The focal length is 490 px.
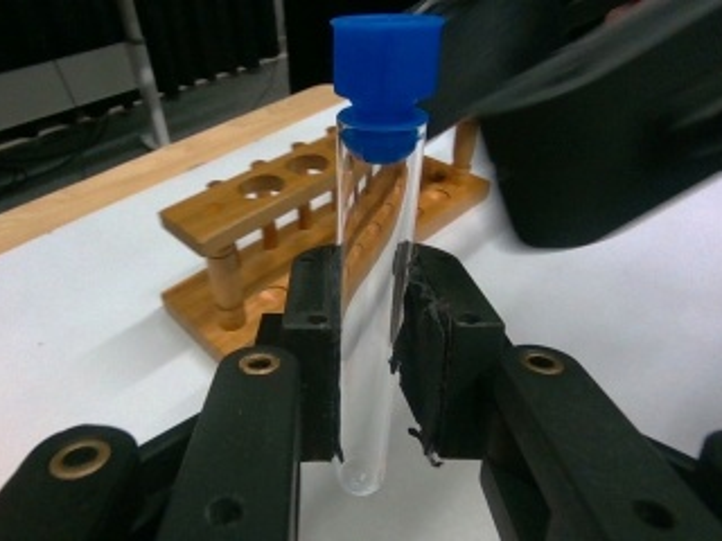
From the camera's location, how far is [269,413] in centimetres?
6.0

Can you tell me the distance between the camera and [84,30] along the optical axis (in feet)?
5.602

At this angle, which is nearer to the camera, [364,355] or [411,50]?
[411,50]

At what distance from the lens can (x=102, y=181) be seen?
442 mm

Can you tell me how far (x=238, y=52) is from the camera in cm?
237.0

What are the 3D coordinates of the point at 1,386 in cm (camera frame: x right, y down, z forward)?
(-18.8, 6.1, 24.1)

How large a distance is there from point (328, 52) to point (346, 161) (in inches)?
55.42

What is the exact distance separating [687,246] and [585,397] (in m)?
0.333

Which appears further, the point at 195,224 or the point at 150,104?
the point at 150,104

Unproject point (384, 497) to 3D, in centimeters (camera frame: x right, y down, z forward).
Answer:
(1.0, 9.5, 20.5)

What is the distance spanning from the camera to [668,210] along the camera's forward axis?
372mm

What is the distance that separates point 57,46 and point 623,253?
77.86 inches

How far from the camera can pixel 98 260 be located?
322 millimetres

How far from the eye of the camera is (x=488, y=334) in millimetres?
75

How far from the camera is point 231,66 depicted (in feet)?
7.764

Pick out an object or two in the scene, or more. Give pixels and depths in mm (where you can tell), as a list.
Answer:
- clear test tube [377, 339]
- blue cap [384, 77]: 62 mm

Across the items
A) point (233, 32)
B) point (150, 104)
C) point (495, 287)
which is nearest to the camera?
point (495, 287)

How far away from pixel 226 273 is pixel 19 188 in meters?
1.799
